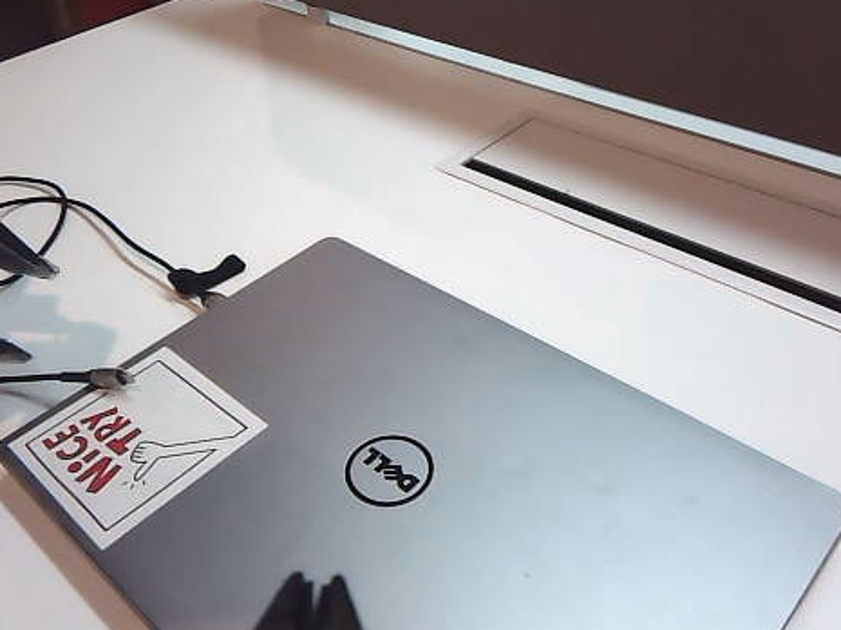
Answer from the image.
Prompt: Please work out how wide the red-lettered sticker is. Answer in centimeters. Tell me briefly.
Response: Approximately 9.0 centimeters.

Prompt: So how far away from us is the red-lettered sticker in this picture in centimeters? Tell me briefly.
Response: That's 39.7 centimeters.

